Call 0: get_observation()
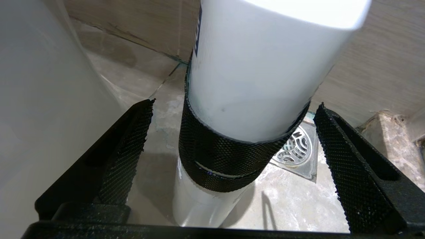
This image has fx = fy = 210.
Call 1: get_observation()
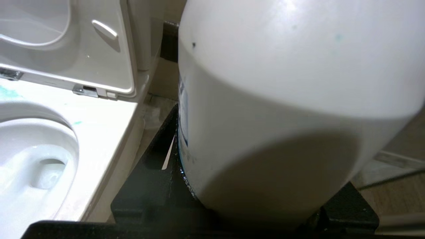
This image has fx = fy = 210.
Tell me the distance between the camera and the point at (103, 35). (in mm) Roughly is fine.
approximately 366 mm
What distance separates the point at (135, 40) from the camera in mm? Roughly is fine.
approximately 406 mm
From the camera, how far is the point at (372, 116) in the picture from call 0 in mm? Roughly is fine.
approximately 339 mm
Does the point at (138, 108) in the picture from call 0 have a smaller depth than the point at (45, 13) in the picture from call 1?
yes
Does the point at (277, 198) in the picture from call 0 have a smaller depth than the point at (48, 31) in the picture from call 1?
yes
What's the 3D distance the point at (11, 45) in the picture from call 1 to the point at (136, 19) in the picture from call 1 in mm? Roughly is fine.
approximately 233 mm
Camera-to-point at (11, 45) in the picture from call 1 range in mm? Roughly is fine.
approximately 385 mm
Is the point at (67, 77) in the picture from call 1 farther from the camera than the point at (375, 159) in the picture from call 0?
yes
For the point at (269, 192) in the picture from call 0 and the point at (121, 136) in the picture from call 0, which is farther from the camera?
the point at (269, 192) in the picture from call 0
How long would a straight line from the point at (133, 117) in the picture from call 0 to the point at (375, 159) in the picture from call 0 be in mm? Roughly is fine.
approximately 104 mm
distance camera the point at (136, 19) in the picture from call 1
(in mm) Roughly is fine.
approximately 383 mm
